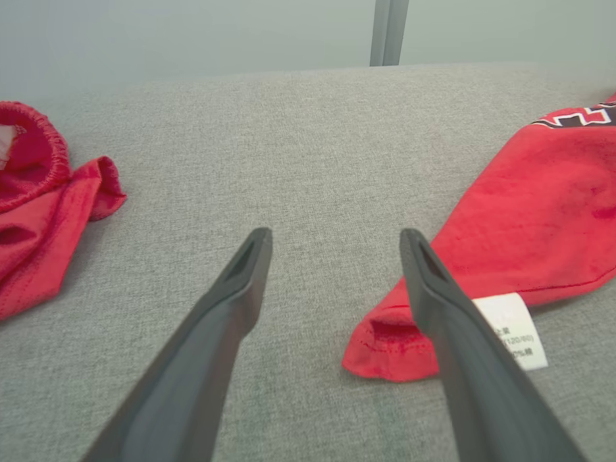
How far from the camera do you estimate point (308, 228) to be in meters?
0.187

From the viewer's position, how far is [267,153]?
0.236m

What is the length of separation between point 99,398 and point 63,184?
0.407 ft

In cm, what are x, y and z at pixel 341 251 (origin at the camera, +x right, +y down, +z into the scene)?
(1.9, 1.1, 17.6)

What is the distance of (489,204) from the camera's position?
16.7 cm

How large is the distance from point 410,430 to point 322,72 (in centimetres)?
35.8

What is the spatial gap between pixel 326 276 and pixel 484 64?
38.3cm

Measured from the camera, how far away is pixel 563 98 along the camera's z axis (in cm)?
29.6

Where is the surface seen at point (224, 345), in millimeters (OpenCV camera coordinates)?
(-18, 25, 72)

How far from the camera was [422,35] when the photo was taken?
2.160 feet

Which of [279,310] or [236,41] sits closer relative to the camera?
[279,310]

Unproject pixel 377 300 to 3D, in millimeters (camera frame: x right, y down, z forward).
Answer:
(35, 34, 157)

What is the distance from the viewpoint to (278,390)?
0.135 meters

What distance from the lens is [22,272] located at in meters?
0.153

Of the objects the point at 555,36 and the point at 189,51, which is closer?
the point at 189,51

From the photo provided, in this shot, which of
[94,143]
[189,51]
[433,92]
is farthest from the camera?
[189,51]

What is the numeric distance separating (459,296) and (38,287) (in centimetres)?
18.2

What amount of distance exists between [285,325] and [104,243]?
0.115 meters

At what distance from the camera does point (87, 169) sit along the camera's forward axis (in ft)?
0.623

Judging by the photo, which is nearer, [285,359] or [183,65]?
[285,359]

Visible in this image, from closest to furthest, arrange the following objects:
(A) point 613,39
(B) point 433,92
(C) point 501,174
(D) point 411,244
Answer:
(D) point 411,244 → (C) point 501,174 → (B) point 433,92 → (A) point 613,39

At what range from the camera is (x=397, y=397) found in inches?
5.20

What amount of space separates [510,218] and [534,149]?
0.056 m
